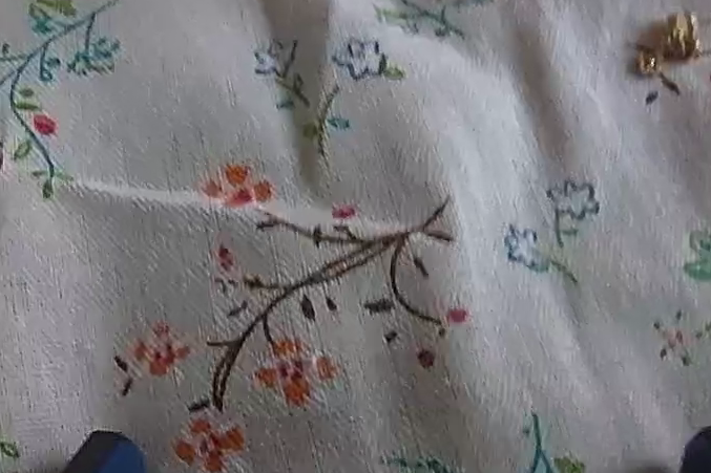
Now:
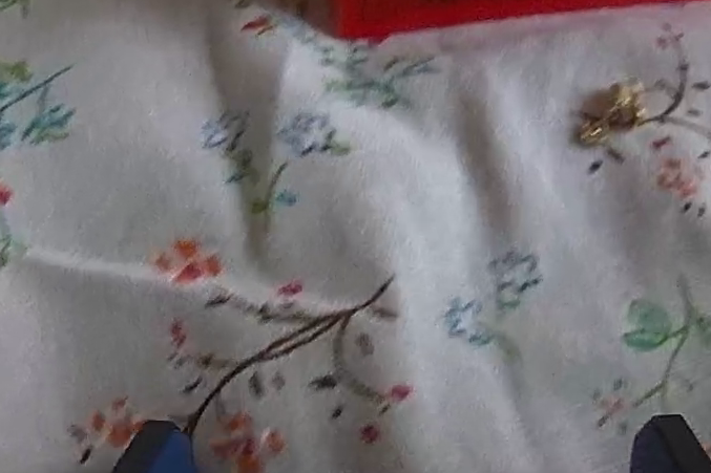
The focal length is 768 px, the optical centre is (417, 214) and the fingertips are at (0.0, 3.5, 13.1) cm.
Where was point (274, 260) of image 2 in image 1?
[327, 184]
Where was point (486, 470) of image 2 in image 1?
[546, 398]
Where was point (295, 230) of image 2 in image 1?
[348, 154]
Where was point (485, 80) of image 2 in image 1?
[539, 10]
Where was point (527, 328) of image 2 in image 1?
[586, 257]
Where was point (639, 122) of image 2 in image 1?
[695, 54]
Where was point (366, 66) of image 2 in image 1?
out of view
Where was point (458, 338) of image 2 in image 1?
[516, 263]
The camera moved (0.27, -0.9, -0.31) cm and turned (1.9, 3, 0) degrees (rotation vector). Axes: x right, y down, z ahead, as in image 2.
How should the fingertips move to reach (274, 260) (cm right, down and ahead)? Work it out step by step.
Match in image 1: (327, 184)
Lens distortion: small
With the camera's turn undone = (327, 184) rotated by (-1.9, -3, 0) degrees = (286, 209)
Parallax in y = 209 - 260 = -51 px
Pixels from centre = 209 - 214 = -5 px
Depth = (focal length * move down - pixels from centre * move ahead) / parallax = (768 * (-0.9) - (-5) * (-0.31)) / (-51) = (-691.2 - 1.55) / (-51) = -692.75 / (-51) = 13.6 cm
Right of the camera = (x - centre x) * depth / focal length = (274 - 417) * 13.6 / 768 = -2.5 cm
Down from the camera = (y - centre y) * depth / focal length = (260 - 214) * 13.6 / 768 = 0.8 cm
From the fingertips = (right, down, depth) - fingertips = (-2.5, 0.8, 13.6) - (0.0, 3.5, 13.1) = (-2.5, -2.7, 0.5) cm
Is that point where the fingertips would close? no
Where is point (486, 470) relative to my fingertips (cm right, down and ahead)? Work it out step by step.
Match in image 1: (546, 398)
Lens distortion: too large to triangulate
Depth ~ 12.0 cm
Right of the camera ~ 1.1 cm
Down from the camera ~ 4.2 cm
From the fingertips = (right, down, depth) - fingertips = (1.1, 4.2, 12.0) - (0.0, 3.5, 13.1) = (1.1, 0.7, -1.1) cm
Is that point where the fingertips would close? yes
